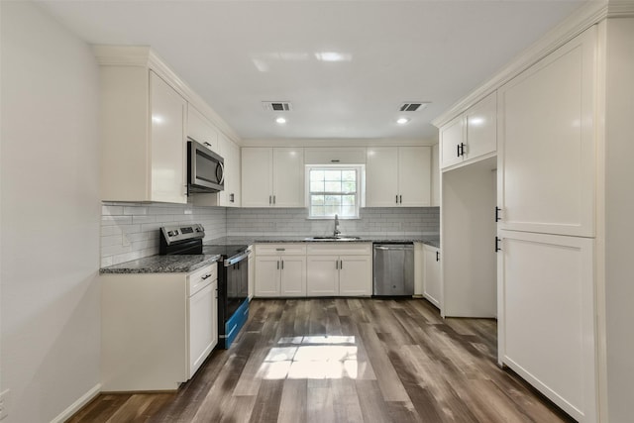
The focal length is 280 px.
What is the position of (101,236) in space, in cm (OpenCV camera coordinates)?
(-151, 17, 197)

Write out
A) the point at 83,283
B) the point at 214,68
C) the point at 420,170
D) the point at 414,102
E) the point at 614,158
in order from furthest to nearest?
1. the point at 420,170
2. the point at 414,102
3. the point at 214,68
4. the point at 83,283
5. the point at 614,158

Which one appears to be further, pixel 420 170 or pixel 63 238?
pixel 420 170

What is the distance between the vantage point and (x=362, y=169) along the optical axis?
4.51 meters

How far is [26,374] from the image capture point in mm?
1459

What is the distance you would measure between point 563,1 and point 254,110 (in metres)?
2.52

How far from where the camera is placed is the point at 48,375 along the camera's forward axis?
1.57 m

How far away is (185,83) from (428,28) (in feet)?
6.33

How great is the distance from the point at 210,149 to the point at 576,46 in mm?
3061

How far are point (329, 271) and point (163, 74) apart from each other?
3066 millimetres

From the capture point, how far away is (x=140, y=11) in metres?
1.56

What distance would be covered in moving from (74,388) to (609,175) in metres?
3.31

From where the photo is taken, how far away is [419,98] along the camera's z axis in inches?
108

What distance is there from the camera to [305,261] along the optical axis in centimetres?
409

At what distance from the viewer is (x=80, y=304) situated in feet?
5.84

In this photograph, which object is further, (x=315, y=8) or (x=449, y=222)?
(x=449, y=222)

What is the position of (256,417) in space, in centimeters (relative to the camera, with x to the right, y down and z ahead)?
(-38, 127, 173)

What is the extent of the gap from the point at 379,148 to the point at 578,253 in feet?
10.0

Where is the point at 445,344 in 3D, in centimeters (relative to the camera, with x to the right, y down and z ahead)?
(124, 128, 271)

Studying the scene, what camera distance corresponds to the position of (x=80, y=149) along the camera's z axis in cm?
180

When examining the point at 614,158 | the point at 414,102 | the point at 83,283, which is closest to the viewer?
the point at 614,158

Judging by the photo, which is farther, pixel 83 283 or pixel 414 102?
pixel 414 102

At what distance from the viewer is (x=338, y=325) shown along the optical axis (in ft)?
10.3
